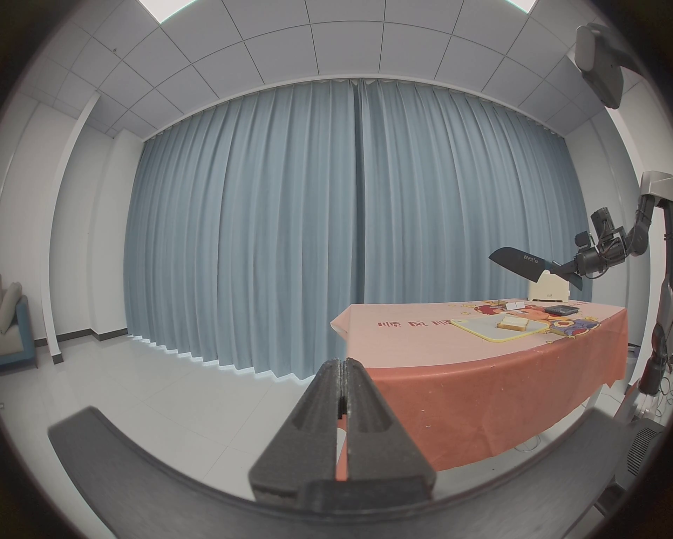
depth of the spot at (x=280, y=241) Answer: Approx. 138.8cm
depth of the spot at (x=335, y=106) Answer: Approx. 135.2cm
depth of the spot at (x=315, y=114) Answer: Approx. 137.2cm
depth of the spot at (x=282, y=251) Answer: Approx. 139.8cm
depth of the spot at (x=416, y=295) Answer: Approx. 129.5cm
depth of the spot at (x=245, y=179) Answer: Approx. 141.8cm
